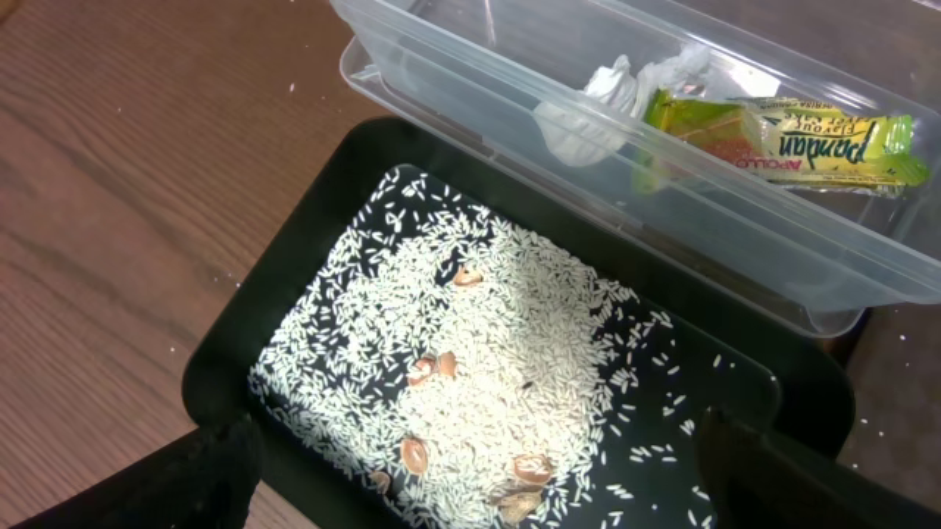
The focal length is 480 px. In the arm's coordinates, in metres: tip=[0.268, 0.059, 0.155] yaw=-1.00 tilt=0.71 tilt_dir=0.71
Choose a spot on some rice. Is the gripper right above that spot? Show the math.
Rice: at (500, 353)
Spot straight below the gripper: (506, 405)
Error right in the image ≈ -0.003 m
Error up in the image ≈ 0.027 m
Image right, in the arm's axes = (cos(yaw), sin(yaw)) = (cos(-1.00), sin(-1.00)) = (0.540, -0.841)
Image up, in the arm's axes = (-sin(yaw), cos(yaw)) = (0.841, 0.540)
Move = error right × image right + error up × image up = -0.003 × (0.540, -0.841) + 0.027 × (0.841, 0.540) = (0.021, 0.017) m
Goal = tip + move = (0.268, 0.059) + (0.021, 0.017) = (0.289, 0.076) m
Length of the move = √(0.021² + 0.017²) = 0.027 m
Lined up (within 0.02 m)? 0.027 ≥ 0.02, so no
